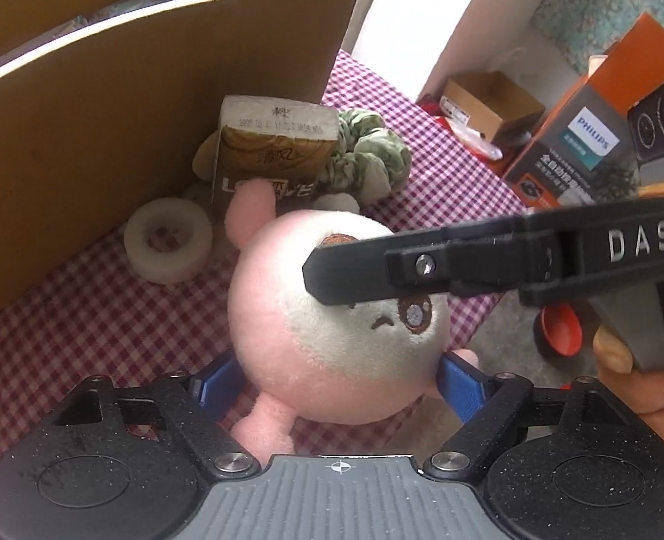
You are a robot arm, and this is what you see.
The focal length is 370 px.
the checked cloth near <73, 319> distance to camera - 6 in.
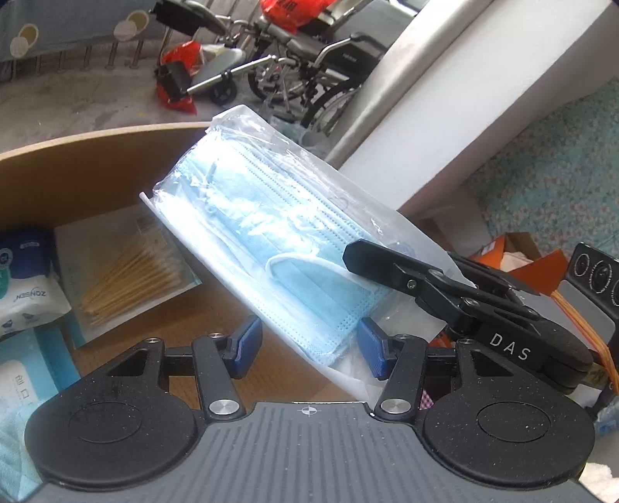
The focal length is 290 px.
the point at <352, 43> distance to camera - 33 in.
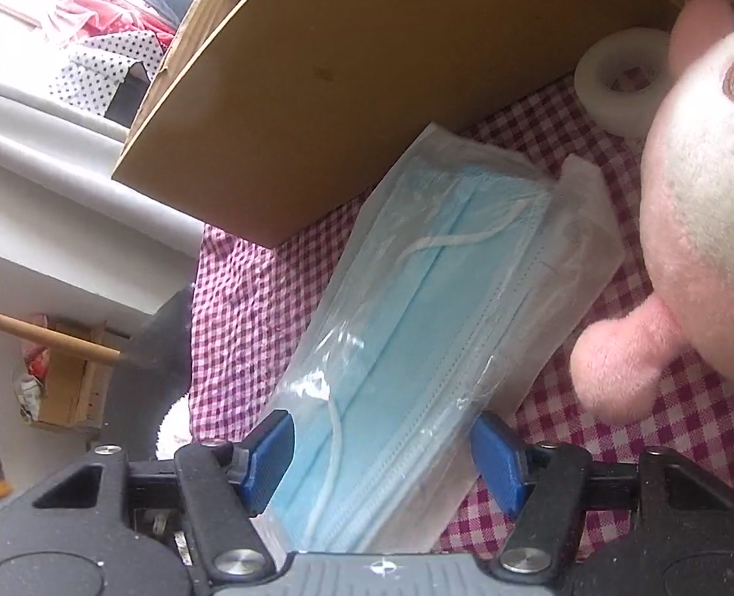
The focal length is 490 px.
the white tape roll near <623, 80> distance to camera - 6 in.
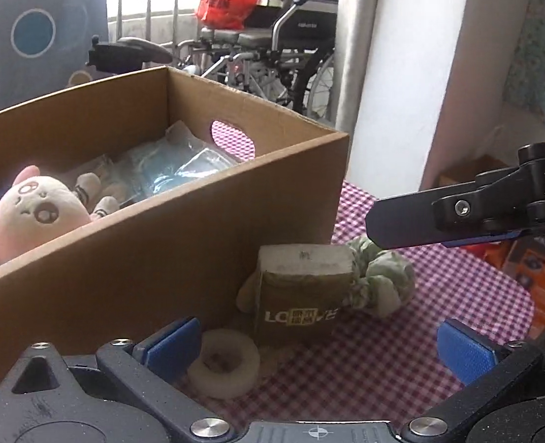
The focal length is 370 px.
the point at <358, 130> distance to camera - 44 in.
